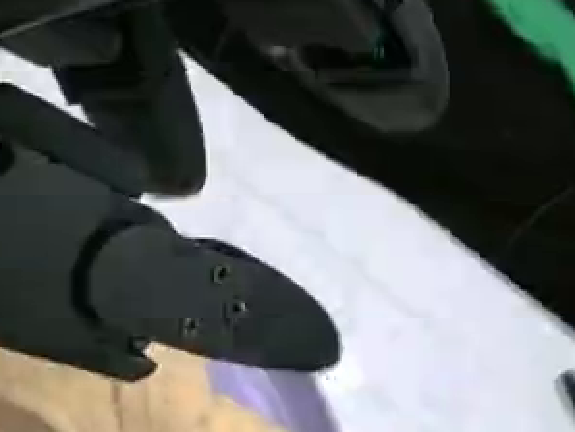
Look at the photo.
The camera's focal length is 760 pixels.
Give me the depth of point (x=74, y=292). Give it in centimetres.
10.0 cm
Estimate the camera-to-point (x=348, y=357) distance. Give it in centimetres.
43.9 cm
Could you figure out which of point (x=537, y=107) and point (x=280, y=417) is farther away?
point (x=537, y=107)
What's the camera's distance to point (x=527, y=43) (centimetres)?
76.6 cm
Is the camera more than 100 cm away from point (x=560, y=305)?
no
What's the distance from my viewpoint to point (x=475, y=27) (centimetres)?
77.5 cm
